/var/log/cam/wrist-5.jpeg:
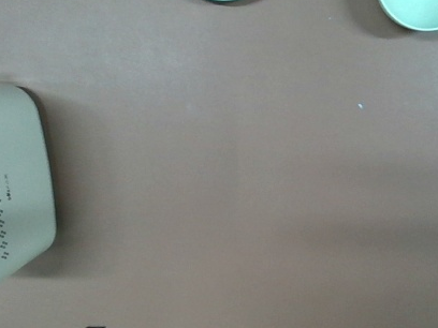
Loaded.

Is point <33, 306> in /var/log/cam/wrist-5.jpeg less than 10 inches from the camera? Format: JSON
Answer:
{"estimate": false}
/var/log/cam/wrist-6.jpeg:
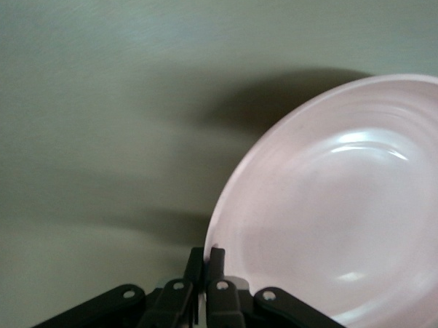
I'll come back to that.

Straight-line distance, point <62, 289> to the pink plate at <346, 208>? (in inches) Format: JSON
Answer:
{"estimate_in": 8.3}
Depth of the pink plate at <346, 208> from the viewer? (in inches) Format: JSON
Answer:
{"estimate_in": 7.0}
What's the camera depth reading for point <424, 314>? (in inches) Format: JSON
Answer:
{"estimate_in": 7.2}
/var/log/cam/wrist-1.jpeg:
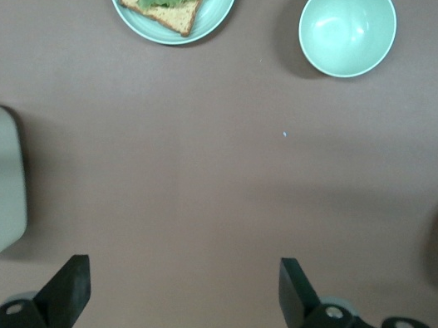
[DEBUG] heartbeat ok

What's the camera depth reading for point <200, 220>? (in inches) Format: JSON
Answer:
{"estimate_in": 22.4}
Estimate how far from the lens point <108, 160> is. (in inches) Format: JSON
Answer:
{"estimate_in": 21.6}
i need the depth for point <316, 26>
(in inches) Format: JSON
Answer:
{"estimate_in": 19.2}
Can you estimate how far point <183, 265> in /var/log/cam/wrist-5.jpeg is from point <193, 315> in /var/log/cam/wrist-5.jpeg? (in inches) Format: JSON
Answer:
{"estimate_in": 3.4}
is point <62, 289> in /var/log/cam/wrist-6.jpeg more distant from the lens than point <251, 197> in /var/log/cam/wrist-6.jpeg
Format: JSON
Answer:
{"estimate": true}
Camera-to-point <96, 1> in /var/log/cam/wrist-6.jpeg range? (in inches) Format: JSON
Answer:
{"estimate_in": 5.7}
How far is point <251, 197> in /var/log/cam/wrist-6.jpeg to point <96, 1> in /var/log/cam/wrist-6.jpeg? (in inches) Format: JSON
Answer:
{"estimate_in": 5.2}
